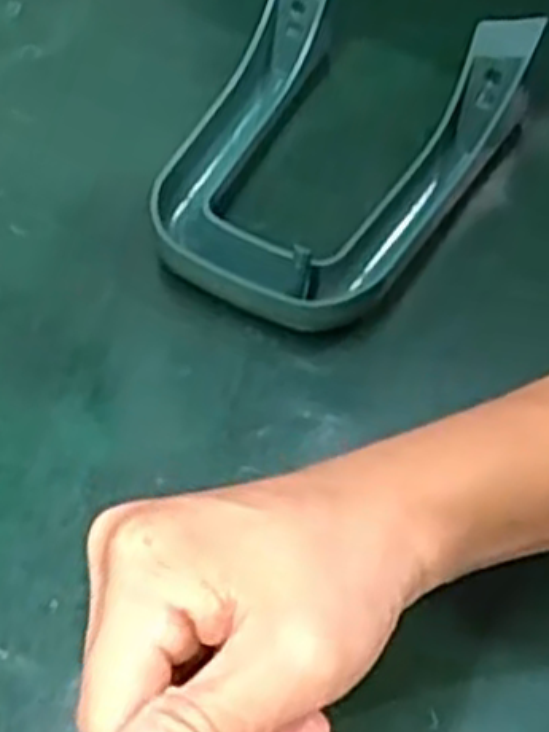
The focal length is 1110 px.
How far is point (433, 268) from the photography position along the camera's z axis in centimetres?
46.6

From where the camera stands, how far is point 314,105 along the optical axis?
21.27 inches

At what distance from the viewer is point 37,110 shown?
1.711ft

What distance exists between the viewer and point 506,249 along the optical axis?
47.6cm

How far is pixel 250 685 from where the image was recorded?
0.865ft

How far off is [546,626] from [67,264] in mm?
245

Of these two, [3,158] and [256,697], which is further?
[3,158]

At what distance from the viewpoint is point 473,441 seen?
32.2 cm

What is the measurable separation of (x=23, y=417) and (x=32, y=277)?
0.227ft

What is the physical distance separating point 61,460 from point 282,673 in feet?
0.626

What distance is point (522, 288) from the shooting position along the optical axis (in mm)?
472

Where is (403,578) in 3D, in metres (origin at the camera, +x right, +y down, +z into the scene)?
(0.034, 0.055, 0.294)

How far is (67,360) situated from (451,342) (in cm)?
15.7

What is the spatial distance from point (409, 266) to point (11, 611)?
8.17 inches

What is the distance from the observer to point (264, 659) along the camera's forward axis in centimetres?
26.5

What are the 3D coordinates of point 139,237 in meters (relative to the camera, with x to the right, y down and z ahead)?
(-0.059, -0.056, 0.479)

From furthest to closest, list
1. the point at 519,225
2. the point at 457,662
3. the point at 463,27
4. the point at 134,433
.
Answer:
the point at 463,27, the point at 519,225, the point at 134,433, the point at 457,662

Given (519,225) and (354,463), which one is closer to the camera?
(354,463)

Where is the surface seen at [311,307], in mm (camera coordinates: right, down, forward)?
(14, -23, 438)

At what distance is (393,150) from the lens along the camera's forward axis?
0.511m

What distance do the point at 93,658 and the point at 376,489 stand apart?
0.277 feet

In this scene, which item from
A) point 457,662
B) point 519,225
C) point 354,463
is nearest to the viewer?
point 354,463

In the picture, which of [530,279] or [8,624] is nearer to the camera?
[8,624]
